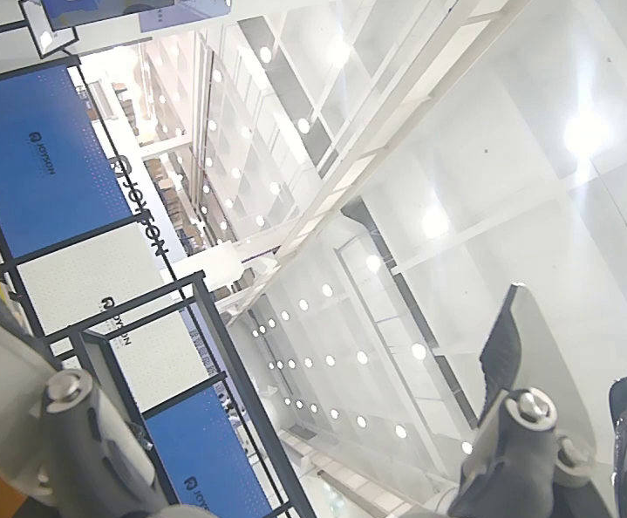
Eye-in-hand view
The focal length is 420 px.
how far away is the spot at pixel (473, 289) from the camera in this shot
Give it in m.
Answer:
5.52 m
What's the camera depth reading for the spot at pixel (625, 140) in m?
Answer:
4.26 m
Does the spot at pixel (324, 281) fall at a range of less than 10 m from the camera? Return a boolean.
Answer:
True
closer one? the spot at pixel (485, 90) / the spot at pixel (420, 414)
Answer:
The spot at pixel (485, 90)
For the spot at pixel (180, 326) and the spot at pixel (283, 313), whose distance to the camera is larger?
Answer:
The spot at pixel (283, 313)
